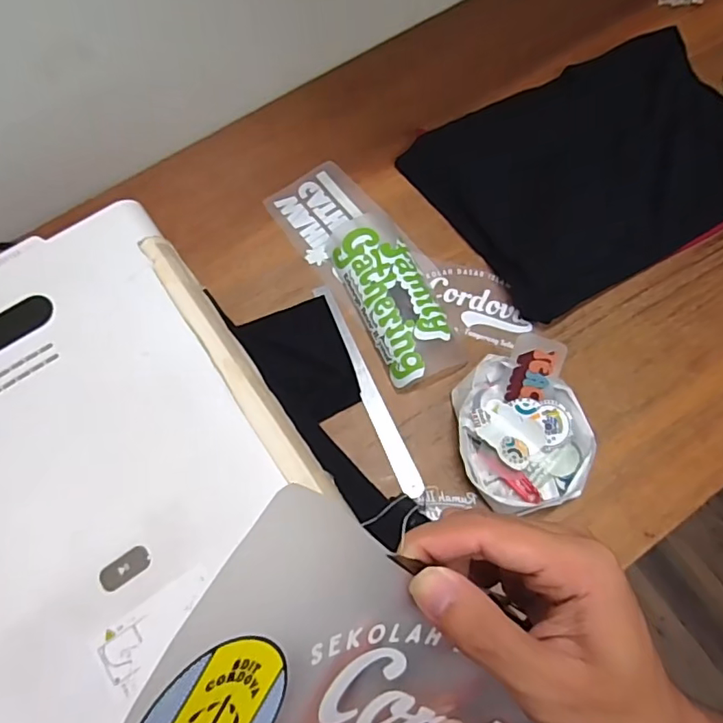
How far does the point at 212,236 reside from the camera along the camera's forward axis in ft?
2.735

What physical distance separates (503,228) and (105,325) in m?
0.561

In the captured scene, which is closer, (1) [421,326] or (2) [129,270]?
(2) [129,270]

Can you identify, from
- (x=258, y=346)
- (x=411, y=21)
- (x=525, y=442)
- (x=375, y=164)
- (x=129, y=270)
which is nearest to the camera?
(x=129, y=270)

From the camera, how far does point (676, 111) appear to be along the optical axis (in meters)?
0.819

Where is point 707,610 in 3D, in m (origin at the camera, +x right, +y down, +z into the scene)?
(0.877, 0.630, 1.358)

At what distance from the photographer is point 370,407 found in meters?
0.742

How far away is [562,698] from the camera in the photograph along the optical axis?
185 mm

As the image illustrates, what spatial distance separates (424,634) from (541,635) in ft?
0.145

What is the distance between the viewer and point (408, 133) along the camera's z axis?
0.881 metres

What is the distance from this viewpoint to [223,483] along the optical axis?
54.6 cm

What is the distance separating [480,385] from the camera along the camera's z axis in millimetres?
736

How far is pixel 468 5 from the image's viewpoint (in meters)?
1.031

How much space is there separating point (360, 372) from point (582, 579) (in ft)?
1.865

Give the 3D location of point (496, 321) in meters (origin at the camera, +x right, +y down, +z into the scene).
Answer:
(0.197, -0.058, 0.778)

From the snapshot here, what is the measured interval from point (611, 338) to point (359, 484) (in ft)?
1.364

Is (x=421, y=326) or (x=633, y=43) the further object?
(x=633, y=43)

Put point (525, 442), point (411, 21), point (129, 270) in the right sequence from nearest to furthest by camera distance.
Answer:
point (129, 270) < point (525, 442) < point (411, 21)

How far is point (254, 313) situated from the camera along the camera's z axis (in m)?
0.784

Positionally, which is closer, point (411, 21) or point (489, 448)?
point (489, 448)

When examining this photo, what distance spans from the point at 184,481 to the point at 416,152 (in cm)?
61.8

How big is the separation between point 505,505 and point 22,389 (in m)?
0.564

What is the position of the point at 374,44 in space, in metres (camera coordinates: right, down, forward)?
(0.023, -0.579, 0.978)
